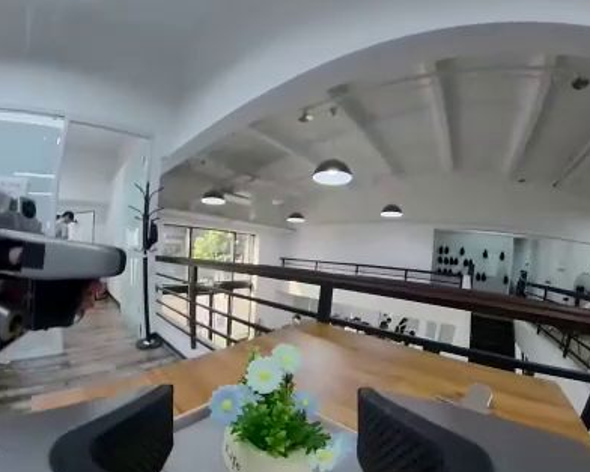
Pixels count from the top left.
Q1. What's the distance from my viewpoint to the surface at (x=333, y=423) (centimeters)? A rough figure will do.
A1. approx. 30 cm

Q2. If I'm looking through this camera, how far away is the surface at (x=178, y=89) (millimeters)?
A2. approx. 2413 mm

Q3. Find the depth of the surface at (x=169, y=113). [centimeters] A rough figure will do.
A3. approx. 243 cm

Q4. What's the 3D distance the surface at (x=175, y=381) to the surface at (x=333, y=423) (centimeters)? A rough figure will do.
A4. approx. 34 cm

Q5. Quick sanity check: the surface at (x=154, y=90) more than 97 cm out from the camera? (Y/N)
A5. Y

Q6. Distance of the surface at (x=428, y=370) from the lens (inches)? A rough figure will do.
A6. approx. 22 in

